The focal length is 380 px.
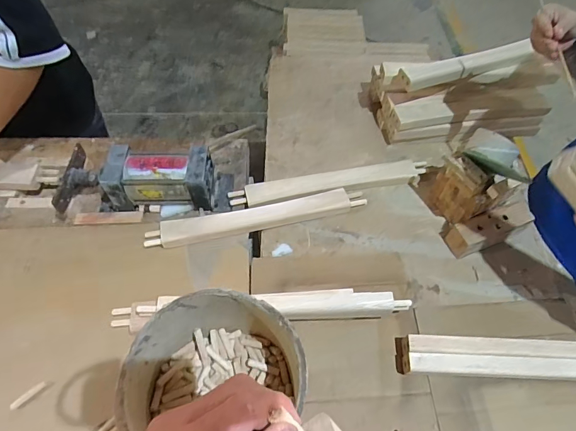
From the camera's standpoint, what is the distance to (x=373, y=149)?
33.99 inches

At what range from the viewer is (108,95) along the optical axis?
6.571 ft

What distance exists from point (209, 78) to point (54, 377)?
1.76 meters

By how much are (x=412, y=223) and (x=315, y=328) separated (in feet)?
0.97

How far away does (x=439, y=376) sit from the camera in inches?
23.83

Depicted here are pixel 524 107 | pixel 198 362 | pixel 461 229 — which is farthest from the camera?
pixel 524 107

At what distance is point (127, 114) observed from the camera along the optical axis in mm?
1923

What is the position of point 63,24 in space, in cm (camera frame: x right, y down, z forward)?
(-122.7, -104.7, 216.1)

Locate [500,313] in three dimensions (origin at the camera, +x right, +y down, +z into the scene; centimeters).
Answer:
(37.9, 17.6, 66.2)

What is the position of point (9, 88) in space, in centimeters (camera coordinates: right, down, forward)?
(-47.4, -21.7, 67.7)

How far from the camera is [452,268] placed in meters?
0.71

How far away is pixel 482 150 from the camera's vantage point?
62.6 centimetres

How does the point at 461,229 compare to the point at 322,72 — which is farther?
the point at 322,72

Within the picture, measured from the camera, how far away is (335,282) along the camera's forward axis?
27.72 inches

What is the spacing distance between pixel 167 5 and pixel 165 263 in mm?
2119

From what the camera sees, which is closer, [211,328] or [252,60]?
[211,328]

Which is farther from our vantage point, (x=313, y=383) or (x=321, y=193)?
(x=321, y=193)

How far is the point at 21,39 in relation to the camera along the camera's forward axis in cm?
61.9

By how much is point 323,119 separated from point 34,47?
56.8 cm

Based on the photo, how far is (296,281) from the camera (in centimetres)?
70.2

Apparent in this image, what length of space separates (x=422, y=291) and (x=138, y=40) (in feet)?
7.04

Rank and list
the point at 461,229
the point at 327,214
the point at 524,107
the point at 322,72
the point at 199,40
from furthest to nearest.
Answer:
the point at 199,40
the point at 322,72
the point at 524,107
the point at 327,214
the point at 461,229

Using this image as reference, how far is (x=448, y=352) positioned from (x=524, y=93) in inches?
24.88
